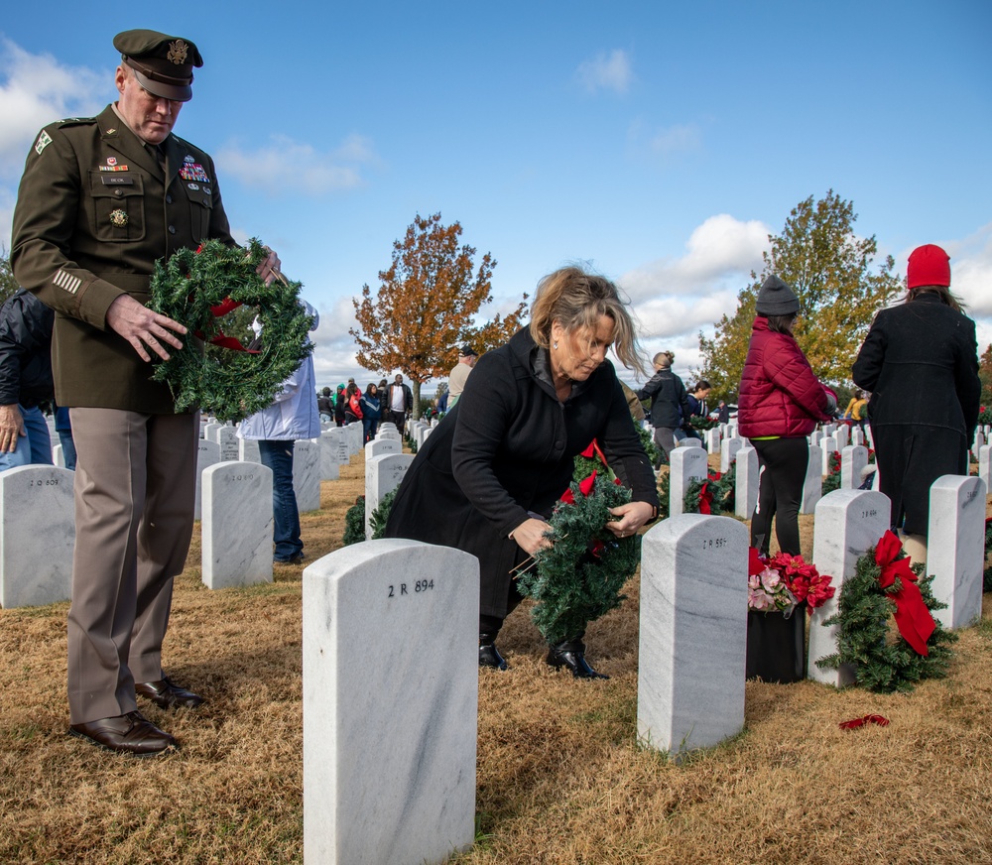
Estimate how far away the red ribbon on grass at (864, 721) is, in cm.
333.4
